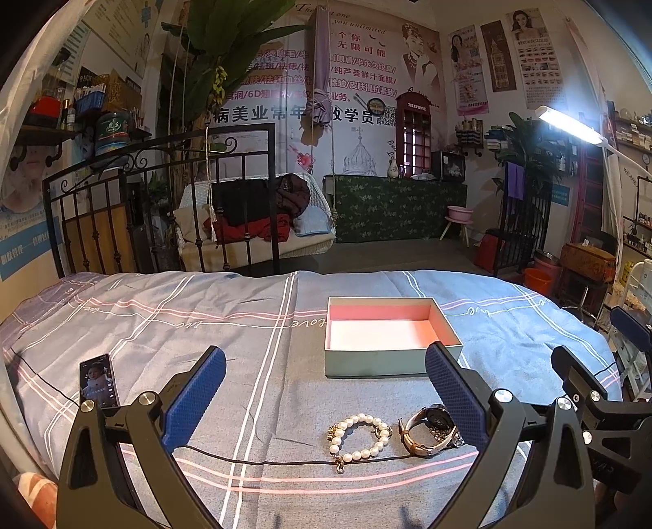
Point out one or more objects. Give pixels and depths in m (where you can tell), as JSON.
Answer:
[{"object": "phone", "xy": [99, 381]}, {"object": "open pale green box", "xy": [387, 340], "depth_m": 0.409}, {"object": "striped bedspread", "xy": [163, 326], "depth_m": 0.440}, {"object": "thin black cable", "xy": [285, 463]}, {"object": "pearl bracelet", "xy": [359, 438]}, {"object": "watch", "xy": [430, 431], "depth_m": 0.230}]

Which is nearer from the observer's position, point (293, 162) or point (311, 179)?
point (311, 179)

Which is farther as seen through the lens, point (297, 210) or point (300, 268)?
point (300, 268)

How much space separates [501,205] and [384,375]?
10.144 feet

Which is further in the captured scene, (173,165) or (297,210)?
(297,210)

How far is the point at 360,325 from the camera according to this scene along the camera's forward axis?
0.454 metres

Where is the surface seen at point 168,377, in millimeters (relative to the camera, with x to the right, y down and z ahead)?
(-242, 159, 305)

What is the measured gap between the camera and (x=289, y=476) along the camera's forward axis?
183mm

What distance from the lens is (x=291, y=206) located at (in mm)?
1791

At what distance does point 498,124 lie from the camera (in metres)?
2.109

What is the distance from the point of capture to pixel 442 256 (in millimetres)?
2342

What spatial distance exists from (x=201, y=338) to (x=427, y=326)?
1.400ft

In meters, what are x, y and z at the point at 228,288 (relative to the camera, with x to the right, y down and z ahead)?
(-0.247, 0.037, 0.606)

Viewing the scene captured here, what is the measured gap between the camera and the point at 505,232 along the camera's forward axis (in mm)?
1738

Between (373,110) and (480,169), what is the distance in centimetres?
160.8

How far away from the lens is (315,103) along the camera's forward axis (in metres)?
2.165

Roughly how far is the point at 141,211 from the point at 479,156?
376.7 centimetres

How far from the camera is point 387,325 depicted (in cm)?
44.8
